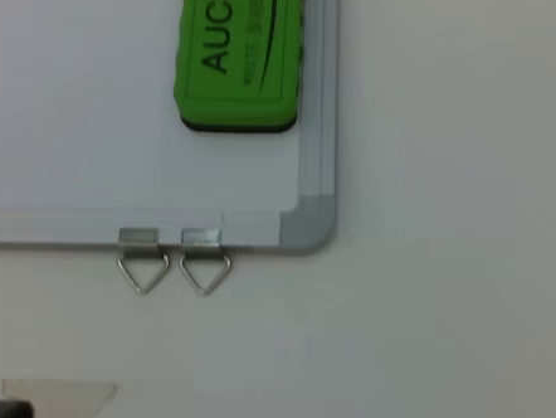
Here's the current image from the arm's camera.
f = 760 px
the eraser at (239, 30) camera depth = 376 millimeters
the spot at (175, 280) range from camera = 360 millimeters
est. distance the spot at (22, 181) to the spot at (264, 40) = 137 millimeters
depth reading for the spot at (360, 20) = 403 millimeters
3D distance between the spot at (360, 20) and the eraser at (239, 30) = 68 millimeters
